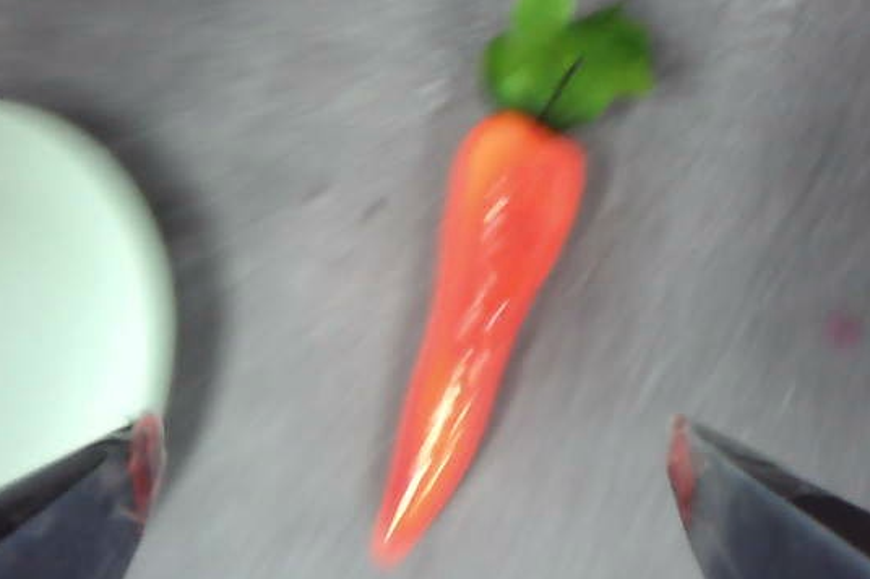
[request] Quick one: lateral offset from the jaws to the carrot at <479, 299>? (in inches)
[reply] Right 0.7 inches
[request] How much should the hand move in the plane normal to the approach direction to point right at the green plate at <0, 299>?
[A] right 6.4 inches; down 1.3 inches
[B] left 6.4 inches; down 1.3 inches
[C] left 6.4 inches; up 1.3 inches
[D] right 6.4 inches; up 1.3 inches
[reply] B
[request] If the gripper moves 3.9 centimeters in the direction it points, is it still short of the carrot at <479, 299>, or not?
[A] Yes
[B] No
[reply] A
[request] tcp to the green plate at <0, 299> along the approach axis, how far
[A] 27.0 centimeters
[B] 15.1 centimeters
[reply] B
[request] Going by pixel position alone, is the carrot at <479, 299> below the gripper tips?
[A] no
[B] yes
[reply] A
